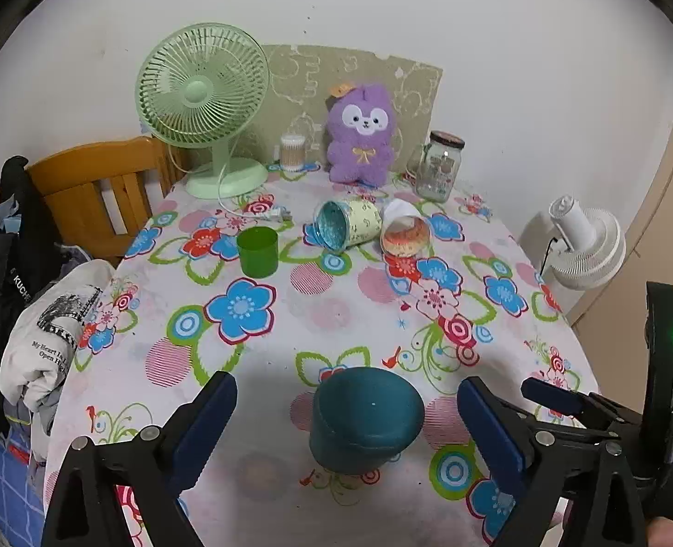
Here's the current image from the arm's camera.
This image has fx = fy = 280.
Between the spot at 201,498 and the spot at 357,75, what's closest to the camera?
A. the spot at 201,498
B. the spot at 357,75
A
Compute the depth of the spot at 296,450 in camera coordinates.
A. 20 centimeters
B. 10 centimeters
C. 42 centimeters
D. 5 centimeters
A
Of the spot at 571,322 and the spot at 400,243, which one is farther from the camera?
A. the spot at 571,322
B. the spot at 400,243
A
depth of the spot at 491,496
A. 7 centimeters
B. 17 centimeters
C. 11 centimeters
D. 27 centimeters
B
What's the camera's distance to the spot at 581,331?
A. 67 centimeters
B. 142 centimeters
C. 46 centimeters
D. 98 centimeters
D
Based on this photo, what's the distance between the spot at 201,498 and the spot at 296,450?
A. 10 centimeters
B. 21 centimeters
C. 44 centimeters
A
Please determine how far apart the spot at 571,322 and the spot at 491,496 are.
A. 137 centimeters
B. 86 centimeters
A
